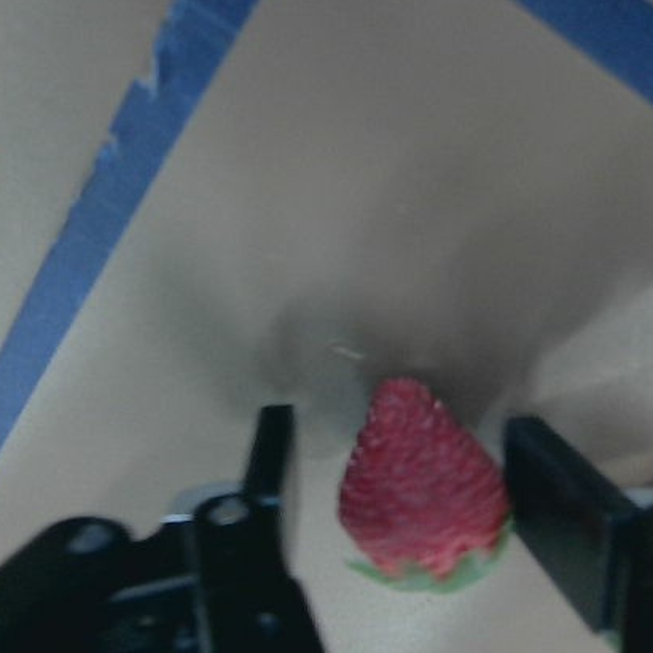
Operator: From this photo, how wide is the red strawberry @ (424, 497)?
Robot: 2.9 cm
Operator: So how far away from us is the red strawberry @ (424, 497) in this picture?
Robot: 13.2 cm
